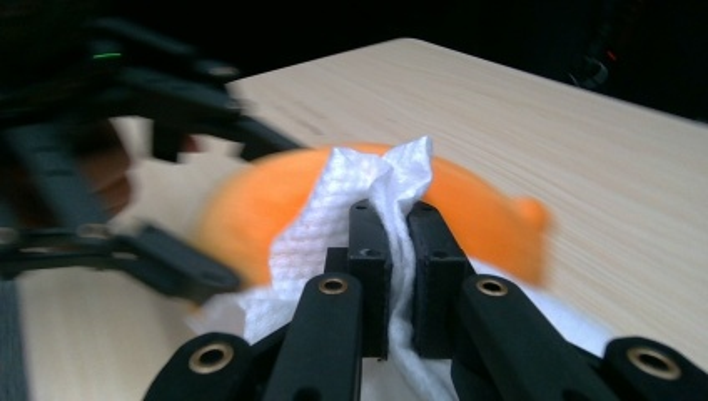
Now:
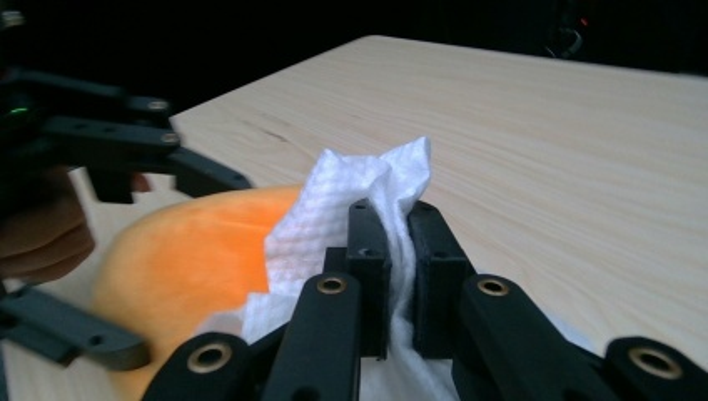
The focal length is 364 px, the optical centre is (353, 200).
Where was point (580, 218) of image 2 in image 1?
[616, 260]
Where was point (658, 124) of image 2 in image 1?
[698, 176]
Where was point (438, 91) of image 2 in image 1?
[476, 106]
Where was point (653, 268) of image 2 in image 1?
[690, 324]
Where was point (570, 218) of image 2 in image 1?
[606, 259]
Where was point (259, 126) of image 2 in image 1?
[294, 114]
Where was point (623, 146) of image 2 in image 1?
[662, 193]
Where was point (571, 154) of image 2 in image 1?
[609, 194]
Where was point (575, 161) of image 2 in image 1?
[613, 201]
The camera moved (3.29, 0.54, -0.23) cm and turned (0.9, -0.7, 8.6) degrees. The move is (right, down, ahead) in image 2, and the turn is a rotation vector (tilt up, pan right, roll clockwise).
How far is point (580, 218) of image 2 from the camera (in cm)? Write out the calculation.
In image 1: (616, 260)
Lens distortion: small
Corrected for the turn = (616, 260) rotated by (-0.9, 0.7, -8.6) degrees = (630, 226)
Disparity in x = 630 - 580 = 50 px
Pixels from centre = 630 - 353 = 277 px
Depth = (focal length * move right - pixels from centre * move ahead) / disparity = (364 * 3.29 - 277 * (-0.23)) / 50 = (1197.56 - (-63.71)) / 50 = 1261.27 / 50 = 25.2 cm
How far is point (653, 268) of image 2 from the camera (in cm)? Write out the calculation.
In image 1: (690, 324)
Lens distortion: small
Corrected for the turn = (690, 324) rotated by (-0.9, 0.7, -8.6) degrees = (715, 279)
Disparity in x = 715 - 653 = 62 px
Pixels from centre = 715 - 353 = 362 px
Depth = (focal length * move right - pixels from centre * move ahead) / disparity = (364 * 3.29 - 362 * (-0.23)) / 62 = (1197.56 - (-83.26)) / 62 = 1280.82 / 62 = 20.7 cm
